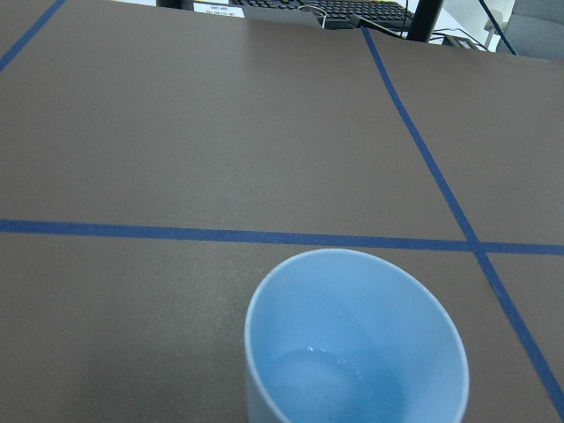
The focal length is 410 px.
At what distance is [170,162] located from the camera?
12.36 inches

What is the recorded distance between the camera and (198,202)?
289 millimetres

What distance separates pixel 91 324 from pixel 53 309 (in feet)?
0.074

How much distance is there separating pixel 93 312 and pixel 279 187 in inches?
6.14

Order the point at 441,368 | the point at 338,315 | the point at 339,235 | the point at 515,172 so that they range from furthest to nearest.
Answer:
the point at 515,172, the point at 339,235, the point at 338,315, the point at 441,368

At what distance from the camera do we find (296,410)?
0.191 meters

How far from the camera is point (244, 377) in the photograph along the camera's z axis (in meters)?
0.206

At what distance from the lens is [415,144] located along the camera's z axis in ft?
1.275

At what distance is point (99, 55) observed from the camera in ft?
1.358

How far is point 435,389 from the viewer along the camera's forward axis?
0.145 metres

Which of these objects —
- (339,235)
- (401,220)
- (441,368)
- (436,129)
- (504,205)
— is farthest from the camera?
(436,129)

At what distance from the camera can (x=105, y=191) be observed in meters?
0.282

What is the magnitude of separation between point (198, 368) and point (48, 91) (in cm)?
29.0

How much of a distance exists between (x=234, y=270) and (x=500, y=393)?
0.165 meters

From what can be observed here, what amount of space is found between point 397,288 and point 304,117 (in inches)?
10.19

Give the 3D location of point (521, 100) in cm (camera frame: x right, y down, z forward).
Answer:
(29.4, -13.4, 49.9)

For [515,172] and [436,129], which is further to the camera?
[436,129]

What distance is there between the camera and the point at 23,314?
0.693 ft

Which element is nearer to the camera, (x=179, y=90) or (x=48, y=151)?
(x=48, y=151)

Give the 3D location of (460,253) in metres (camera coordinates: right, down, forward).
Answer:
(0.129, 0.031, 0.295)

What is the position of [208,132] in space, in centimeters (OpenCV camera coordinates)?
(-6.3, -6.7, 35.0)

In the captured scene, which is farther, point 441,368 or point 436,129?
point 436,129

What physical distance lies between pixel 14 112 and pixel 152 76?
4.99 inches
